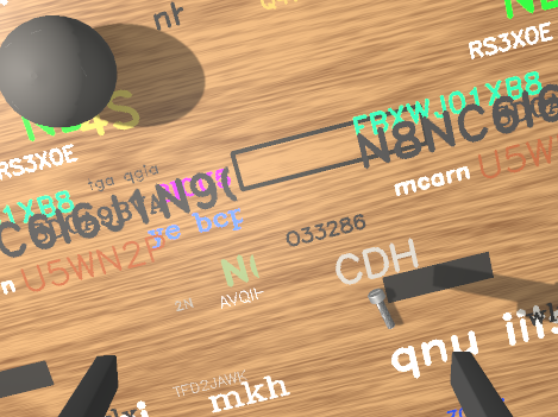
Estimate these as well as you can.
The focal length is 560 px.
Euclidean distance, fingertips → the ball at x=56, y=71 (millimetres)? Format: JSON
Answer: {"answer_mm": 132}
Hey, is the bolt at x=377, y=299 within 200 mm of your fingertips right now? Format: JSON
Answer: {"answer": true}
